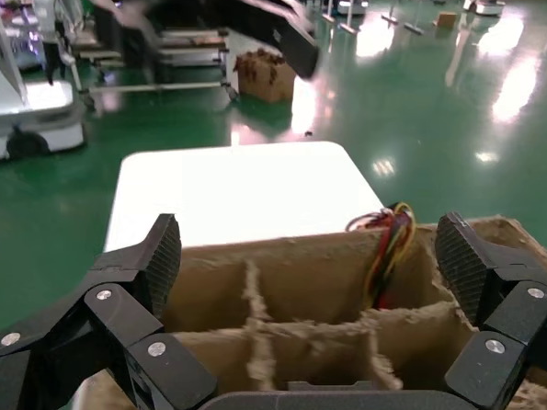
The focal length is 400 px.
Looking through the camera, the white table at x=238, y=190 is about 0.909 m away.
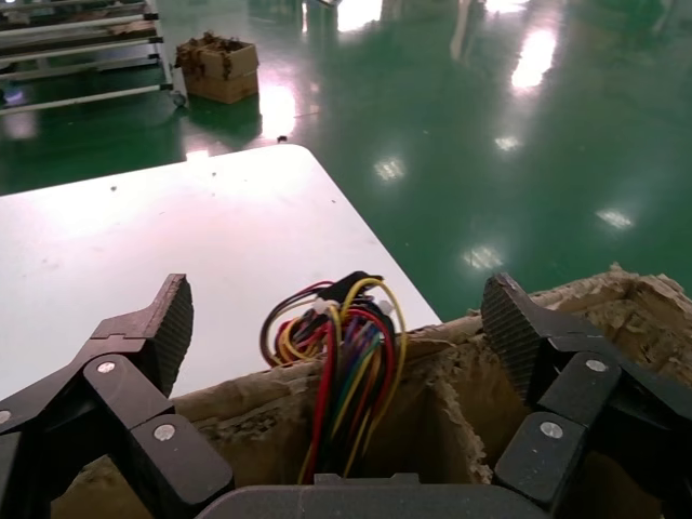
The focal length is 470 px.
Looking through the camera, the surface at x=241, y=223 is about 0.668 m away.
